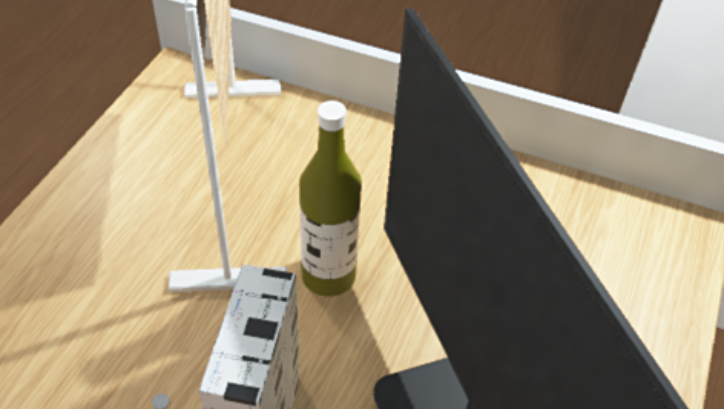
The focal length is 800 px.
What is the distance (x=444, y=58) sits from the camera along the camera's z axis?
75.3 centimetres

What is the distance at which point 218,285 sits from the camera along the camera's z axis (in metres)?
1.071

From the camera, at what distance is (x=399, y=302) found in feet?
3.546

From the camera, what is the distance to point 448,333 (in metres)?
0.909

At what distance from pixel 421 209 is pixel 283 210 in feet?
1.096

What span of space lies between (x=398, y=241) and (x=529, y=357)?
1.052ft

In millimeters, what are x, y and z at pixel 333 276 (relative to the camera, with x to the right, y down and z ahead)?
(-37, 94, 1048)

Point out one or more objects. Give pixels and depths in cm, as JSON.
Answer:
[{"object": "bottle", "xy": [330, 209], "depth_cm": 94.7}, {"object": "monitor", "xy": [539, 373], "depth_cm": 70.8}, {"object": "box", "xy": [253, 353], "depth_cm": 76.5}]

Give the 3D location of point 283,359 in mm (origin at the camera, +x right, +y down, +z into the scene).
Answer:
(-83, 162, 835)

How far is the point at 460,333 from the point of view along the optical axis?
871 millimetres

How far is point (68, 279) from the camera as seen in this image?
107.9 centimetres

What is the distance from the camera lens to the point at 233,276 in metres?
1.081

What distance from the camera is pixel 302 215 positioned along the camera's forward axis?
984mm
